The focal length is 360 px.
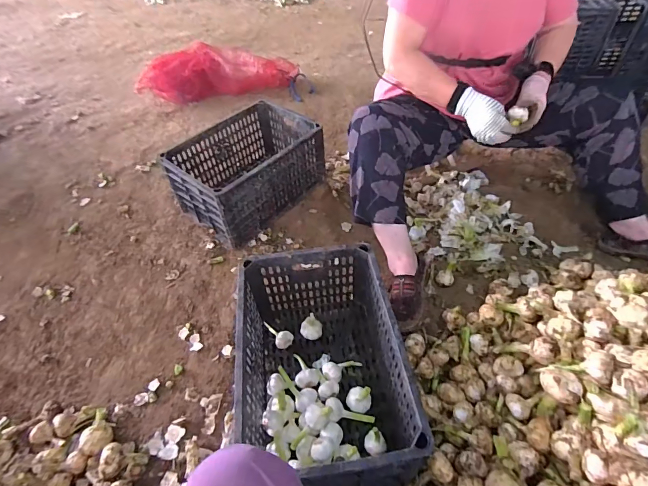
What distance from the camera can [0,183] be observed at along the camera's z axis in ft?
4.398

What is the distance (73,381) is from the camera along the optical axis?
0.860m

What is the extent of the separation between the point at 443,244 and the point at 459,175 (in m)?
0.328

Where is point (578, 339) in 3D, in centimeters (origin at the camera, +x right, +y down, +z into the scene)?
(49.1, 18.6, 69.1)

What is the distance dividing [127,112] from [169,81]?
0.252 m

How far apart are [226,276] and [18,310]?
21.88 inches

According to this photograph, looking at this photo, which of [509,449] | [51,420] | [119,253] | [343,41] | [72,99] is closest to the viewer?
[509,449]

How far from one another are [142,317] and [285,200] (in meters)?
0.545

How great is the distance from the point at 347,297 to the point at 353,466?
0.462m

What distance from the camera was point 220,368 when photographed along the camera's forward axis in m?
0.866

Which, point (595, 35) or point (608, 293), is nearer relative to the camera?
point (608, 293)

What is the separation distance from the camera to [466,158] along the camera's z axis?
135.3 centimetres

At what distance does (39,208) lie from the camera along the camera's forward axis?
4.155 ft

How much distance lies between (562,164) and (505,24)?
0.586m

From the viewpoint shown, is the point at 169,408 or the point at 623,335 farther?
the point at 169,408

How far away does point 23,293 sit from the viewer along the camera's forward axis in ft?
3.343

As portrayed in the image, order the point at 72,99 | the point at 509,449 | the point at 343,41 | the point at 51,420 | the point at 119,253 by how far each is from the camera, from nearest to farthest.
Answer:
the point at 509,449, the point at 51,420, the point at 119,253, the point at 72,99, the point at 343,41

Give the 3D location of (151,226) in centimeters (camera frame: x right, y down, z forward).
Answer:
(-55.3, -5.1, 117.6)

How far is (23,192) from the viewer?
131.5 cm

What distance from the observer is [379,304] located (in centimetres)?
73.3

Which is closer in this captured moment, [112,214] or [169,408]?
[169,408]

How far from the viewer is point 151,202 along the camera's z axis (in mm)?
1294

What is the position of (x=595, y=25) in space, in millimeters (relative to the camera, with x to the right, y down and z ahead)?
(886, -706, 1193)
